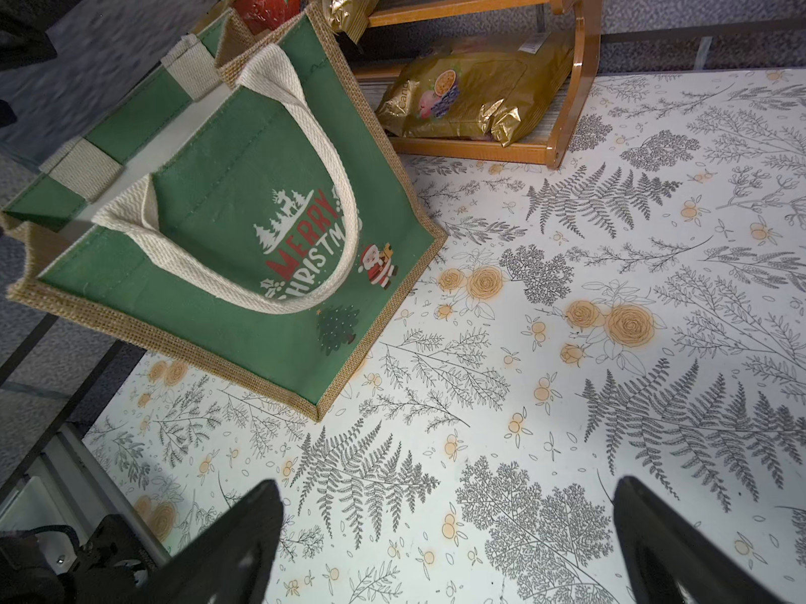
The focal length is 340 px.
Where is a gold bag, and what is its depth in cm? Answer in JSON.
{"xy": [477, 89], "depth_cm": 43.2}
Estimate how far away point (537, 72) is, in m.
0.415
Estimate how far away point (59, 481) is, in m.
0.451
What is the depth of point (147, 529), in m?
0.374
